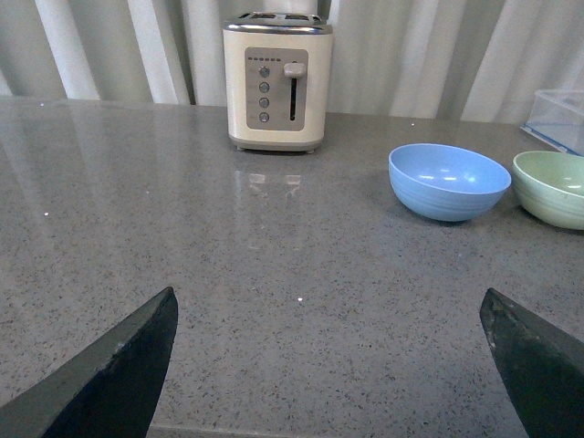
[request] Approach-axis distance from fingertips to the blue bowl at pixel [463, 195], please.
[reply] 0.247 m
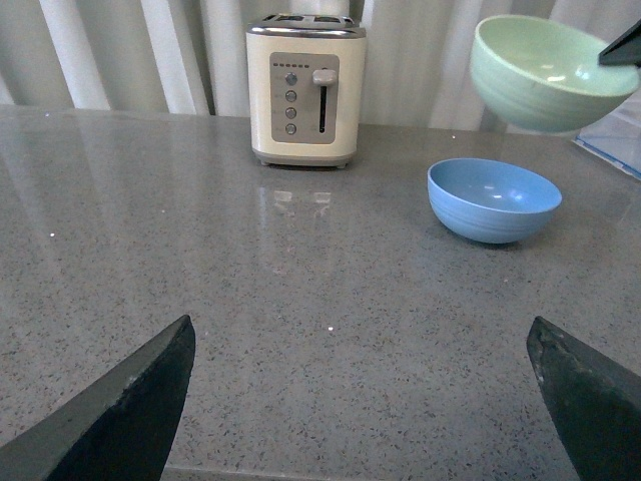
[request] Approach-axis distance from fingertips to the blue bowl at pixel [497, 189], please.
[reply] 0.359 m
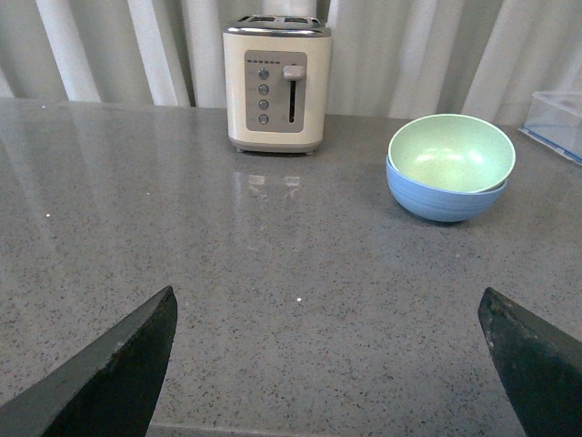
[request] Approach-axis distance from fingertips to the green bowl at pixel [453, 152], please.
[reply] 0.359 m
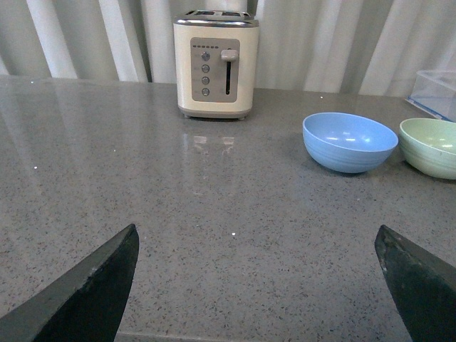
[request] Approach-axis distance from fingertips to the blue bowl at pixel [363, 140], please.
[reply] 0.341 m
